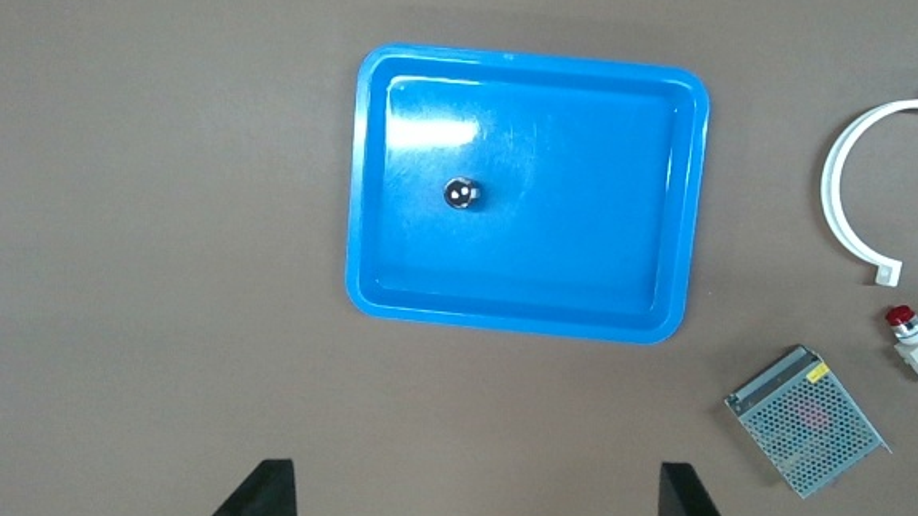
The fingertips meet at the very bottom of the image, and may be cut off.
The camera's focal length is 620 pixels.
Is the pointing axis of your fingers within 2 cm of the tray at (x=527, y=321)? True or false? false
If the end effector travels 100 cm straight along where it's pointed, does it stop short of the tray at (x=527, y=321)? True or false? false
